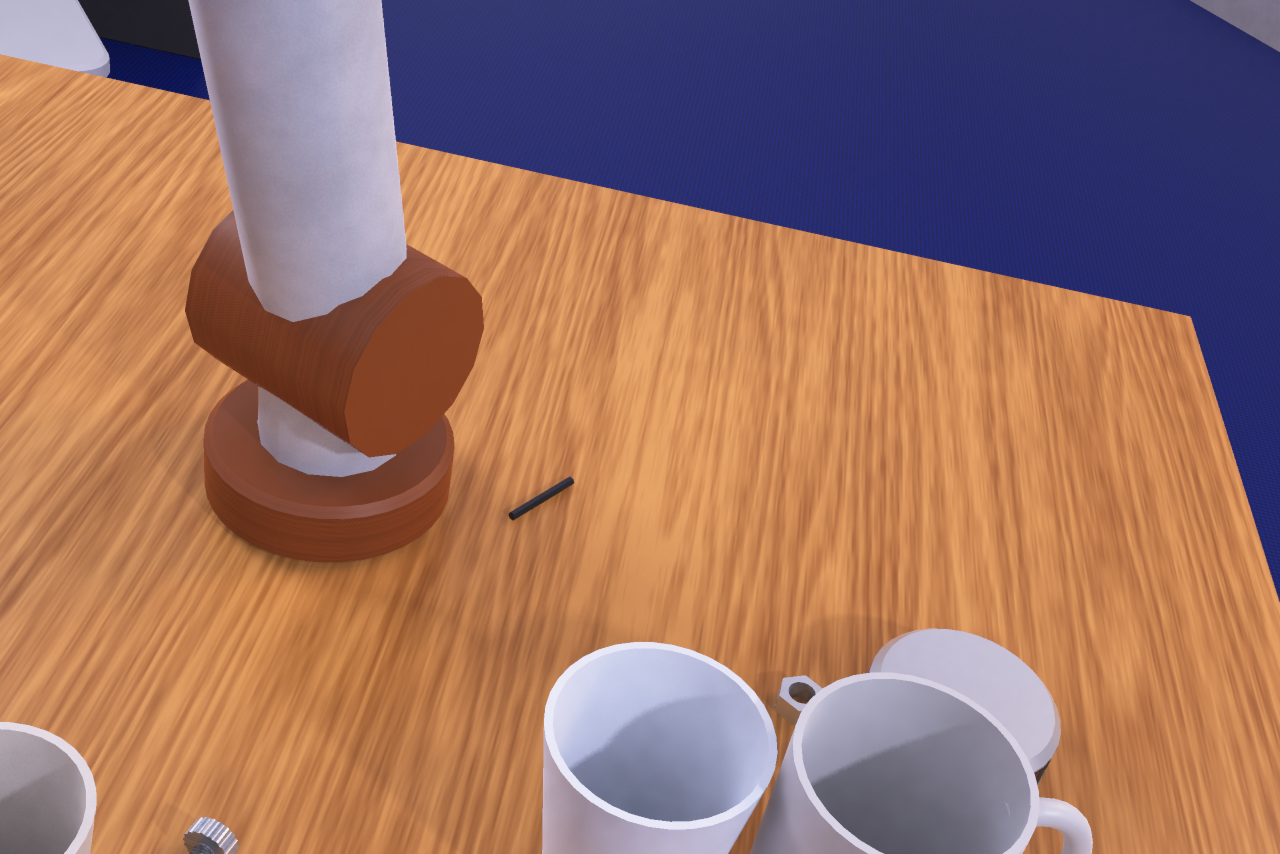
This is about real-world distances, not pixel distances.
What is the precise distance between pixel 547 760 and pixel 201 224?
20.02 inches

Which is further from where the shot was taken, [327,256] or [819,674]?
[819,674]

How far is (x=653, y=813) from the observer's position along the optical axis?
565 millimetres

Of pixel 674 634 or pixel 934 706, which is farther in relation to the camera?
pixel 674 634

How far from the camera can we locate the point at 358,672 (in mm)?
624

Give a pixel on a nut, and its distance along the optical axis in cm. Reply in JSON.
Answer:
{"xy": [797, 690], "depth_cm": 65.3}

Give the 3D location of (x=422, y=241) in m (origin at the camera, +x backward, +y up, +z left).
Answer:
(-0.901, 0.115, 0.135)

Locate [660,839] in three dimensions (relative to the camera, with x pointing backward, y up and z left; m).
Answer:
(-0.469, -0.133, -0.007)

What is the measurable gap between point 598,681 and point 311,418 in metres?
0.19

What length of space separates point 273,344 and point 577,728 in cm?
21.5

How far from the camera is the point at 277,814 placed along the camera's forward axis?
1.843 feet

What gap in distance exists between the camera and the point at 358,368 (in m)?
0.60

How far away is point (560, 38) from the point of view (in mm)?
3241

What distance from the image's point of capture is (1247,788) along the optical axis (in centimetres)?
65.9

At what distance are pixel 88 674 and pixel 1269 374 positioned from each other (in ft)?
8.03

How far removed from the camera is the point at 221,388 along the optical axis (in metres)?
0.76

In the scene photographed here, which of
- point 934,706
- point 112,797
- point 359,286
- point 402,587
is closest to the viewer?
point 934,706

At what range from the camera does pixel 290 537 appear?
25.85 inches
